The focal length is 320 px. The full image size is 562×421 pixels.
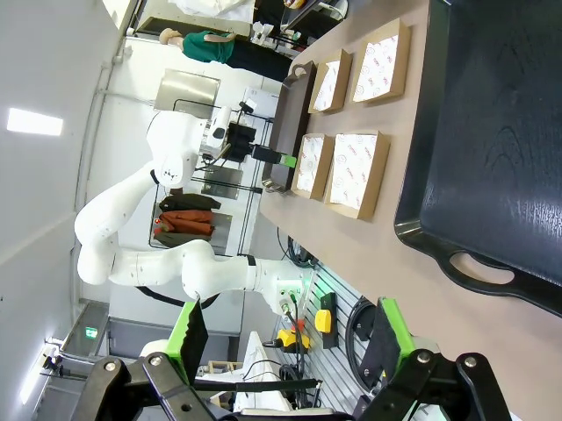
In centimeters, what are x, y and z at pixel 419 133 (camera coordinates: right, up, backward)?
(18.0, 11.0, -38.1)

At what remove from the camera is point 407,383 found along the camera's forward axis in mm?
77

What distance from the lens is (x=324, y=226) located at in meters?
0.663

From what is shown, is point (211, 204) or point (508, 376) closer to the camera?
point (508, 376)

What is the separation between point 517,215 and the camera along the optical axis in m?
0.248

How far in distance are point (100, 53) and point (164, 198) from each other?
6.884 ft

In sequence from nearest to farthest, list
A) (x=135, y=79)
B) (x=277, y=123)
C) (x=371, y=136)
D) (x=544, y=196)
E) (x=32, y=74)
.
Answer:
(x=544, y=196)
(x=371, y=136)
(x=277, y=123)
(x=32, y=74)
(x=135, y=79)

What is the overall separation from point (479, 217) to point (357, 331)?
0.483m

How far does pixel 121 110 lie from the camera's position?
12.383ft

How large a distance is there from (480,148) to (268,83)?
4.303 metres

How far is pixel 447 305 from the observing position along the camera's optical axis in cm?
32.5

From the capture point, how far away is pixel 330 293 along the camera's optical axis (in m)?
0.849

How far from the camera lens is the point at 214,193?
4.358 m

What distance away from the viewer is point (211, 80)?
4002mm

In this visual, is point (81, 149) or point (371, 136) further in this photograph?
point (81, 149)

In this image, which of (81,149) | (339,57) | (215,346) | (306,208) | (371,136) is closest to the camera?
(371,136)

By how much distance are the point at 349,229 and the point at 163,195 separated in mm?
3933

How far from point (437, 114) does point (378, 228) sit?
198 millimetres

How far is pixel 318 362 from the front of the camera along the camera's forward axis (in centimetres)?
84.6

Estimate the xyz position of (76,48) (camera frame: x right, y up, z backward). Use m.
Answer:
(-2.061, 1.706, -2.405)

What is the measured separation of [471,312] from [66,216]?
4.123 m

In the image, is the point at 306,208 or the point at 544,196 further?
the point at 306,208

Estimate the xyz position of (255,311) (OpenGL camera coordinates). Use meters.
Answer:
(-0.327, -1.190, -3.918)
